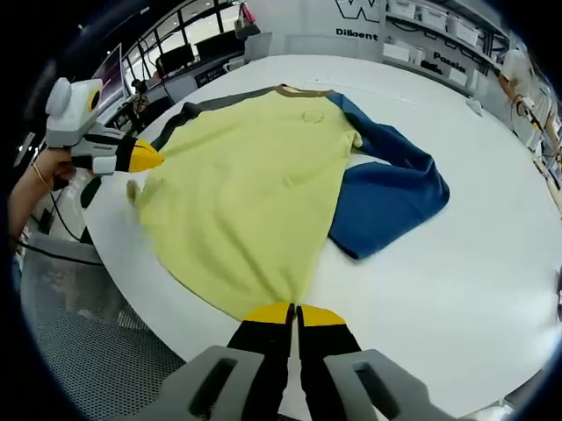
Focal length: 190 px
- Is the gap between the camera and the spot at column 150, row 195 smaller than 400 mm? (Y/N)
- Y
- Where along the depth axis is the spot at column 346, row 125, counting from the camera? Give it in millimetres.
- 241 mm
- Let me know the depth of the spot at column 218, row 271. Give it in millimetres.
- 150 mm
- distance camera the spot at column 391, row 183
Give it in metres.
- 0.176 m
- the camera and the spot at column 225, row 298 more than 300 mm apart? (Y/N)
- N
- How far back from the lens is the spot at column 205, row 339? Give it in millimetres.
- 119 mm
